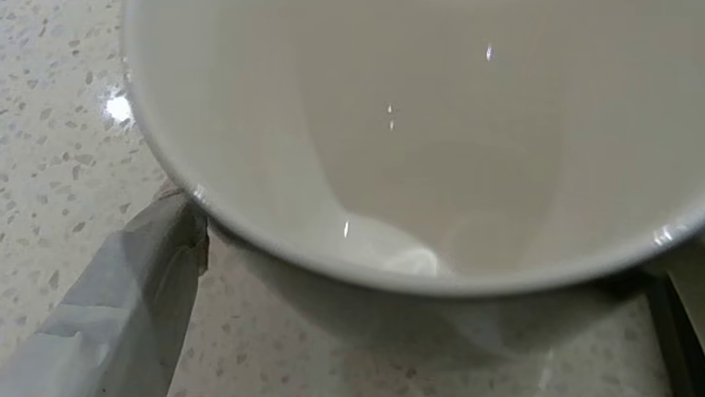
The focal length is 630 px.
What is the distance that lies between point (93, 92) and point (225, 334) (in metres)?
0.10

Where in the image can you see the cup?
(476,76)

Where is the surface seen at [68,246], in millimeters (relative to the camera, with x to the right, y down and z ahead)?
(-85, 15, 189)

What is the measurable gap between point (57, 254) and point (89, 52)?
7.7 centimetres

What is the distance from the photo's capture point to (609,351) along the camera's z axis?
5.98 inches

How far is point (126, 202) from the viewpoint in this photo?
0.19m

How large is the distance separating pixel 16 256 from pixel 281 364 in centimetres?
9.1

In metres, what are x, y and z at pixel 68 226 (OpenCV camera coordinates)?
(-0.086, 0.009, 0.192)

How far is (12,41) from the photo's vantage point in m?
0.23

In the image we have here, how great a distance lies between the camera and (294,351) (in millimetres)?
164

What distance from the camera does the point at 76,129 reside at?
209 mm

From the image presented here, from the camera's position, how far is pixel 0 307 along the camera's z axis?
183 mm

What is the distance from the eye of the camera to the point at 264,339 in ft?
0.55

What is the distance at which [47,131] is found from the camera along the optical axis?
0.21 meters
